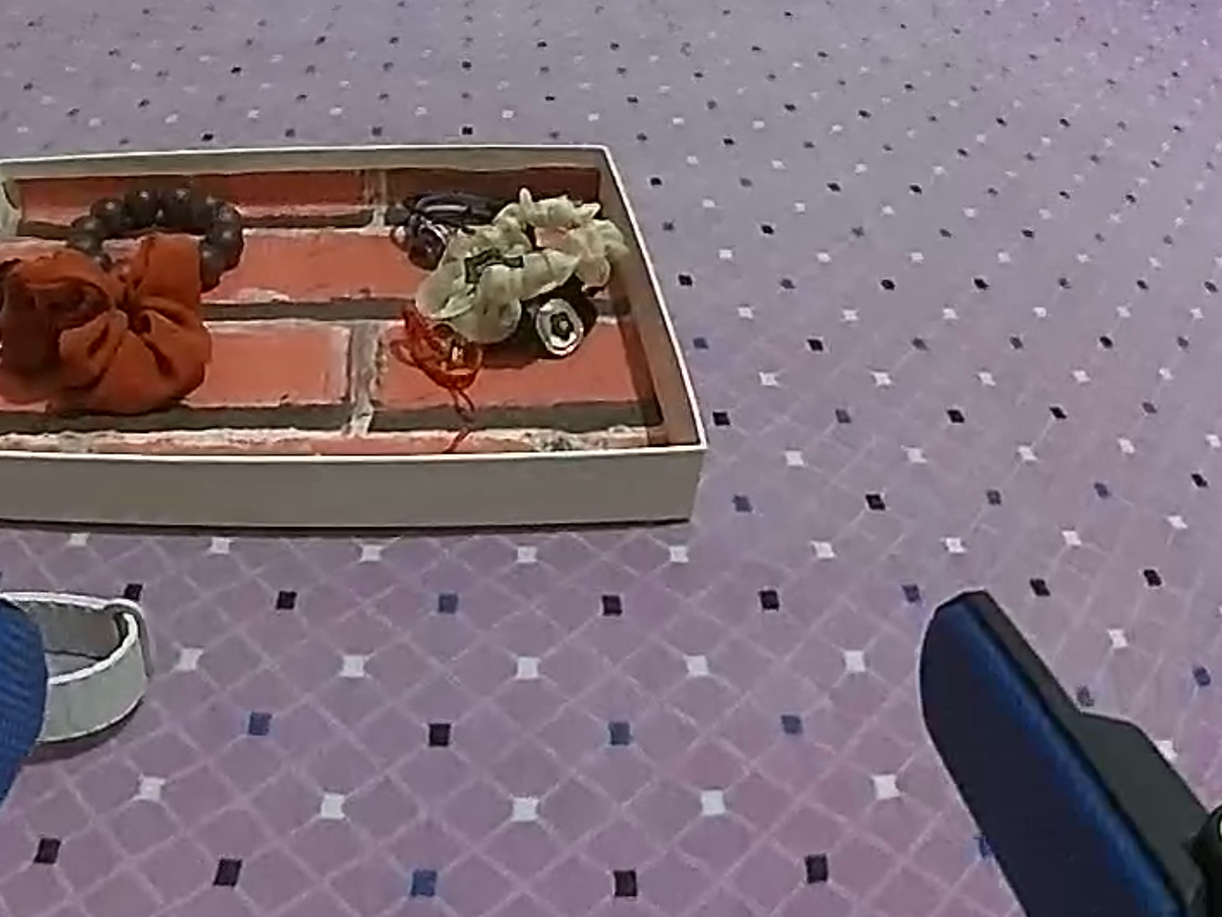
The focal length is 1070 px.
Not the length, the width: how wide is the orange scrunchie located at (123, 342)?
6.1 cm
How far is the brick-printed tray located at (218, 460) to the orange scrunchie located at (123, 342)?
9.5 cm
